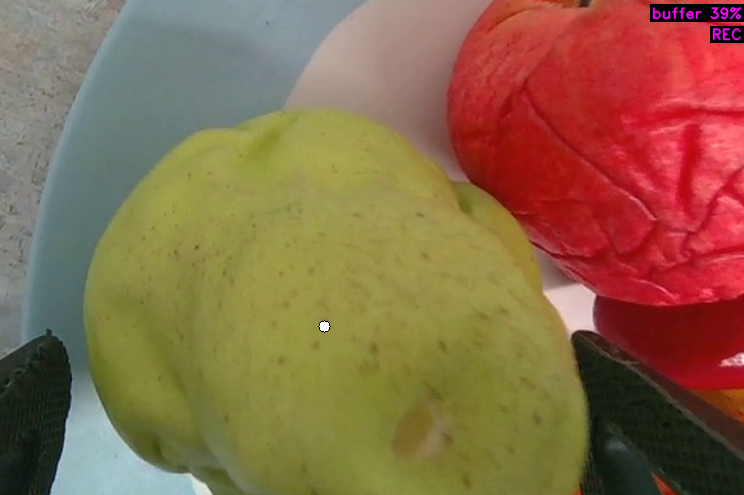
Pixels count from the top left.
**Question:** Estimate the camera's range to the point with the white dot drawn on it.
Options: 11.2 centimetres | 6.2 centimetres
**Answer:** 6.2 centimetres

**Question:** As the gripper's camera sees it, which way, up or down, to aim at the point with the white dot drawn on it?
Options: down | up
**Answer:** up

